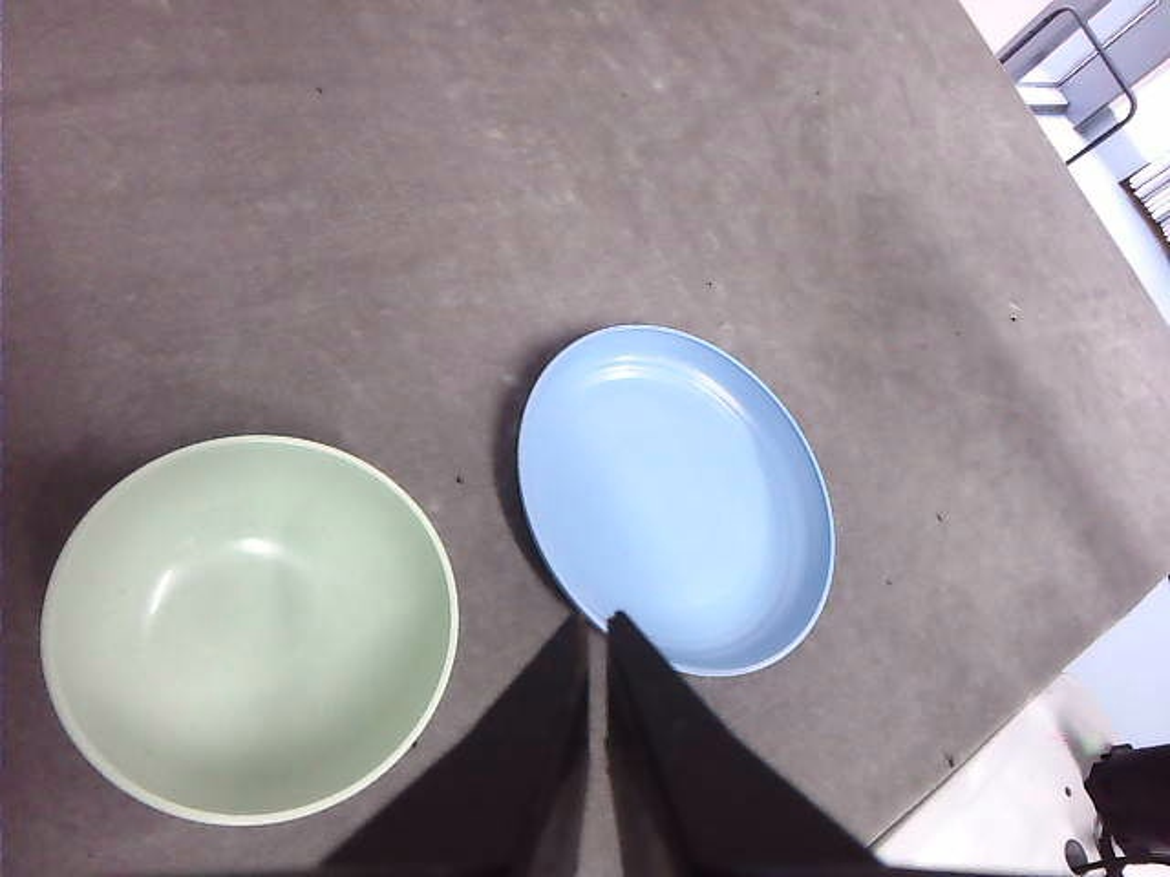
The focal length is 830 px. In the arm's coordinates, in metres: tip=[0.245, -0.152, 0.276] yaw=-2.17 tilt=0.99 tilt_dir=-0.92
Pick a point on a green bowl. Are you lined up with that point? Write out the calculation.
Green bowl: pixel (249, 622)
Going straight down, the gripper lands at: (310, 843)
Offset right in the picture ≈ -0.040 m
Offset up in the picture ≈ 0.080 m
Picture right, in the arm's axes = (cos(yaw), sin(yaw)) = (cos(-2.17), sin(-2.17)) = (-0.564, -0.826)
Picture up, in the arm's axes = (-sin(yaw), cos(yaw)) = (0.826, -0.564)
Move = offset right * picture right + offset up * picture up = -0.040 * (-0.564, -0.826) + 0.080 * (0.826, -0.564) = (0.089, -0.012) m
Target = tip + move = (0.245, -0.152) + (0.089, -0.012) = (0.334, -0.164) m
Length of the move = sqrt(0.089^2 + (-0.012)^2) = 0.090 m
Lined up (within 0.02 m)? 0.090 >= 0.02, so no
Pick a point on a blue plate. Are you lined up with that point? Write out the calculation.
Blue plate: pixel (671, 485)
Going straight down, the gripper lands at: (310, 843)
Offset right in the picture ≈ 0.160 m
Offset up in the picture ≈ 0.184 m
Picture right, in the arm's axes = (cos(yaw), sin(yaw)) = (cos(-2.17), sin(-2.17)) = (-0.564, -0.826)
Picture up, in the arm's axes = (-sin(yaw), cos(yaw)) = (0.826, -0.564)
Move = offset right * picture right + offset up * picture up = 0.160 * (-0.564, -0.826) + 0.184 * (0.826, -0.564) = (0.062, -0.236) m
Target = tip + move = (0.245, -0.152) + (0.062, -0.236) = (0.307, -0.388) m
Length of the move = sqrt(0.062^2 + (-0.236)^2) = 0.244 m
Lined up (within 0.02 m)? 0.244 >= 0.02, so no
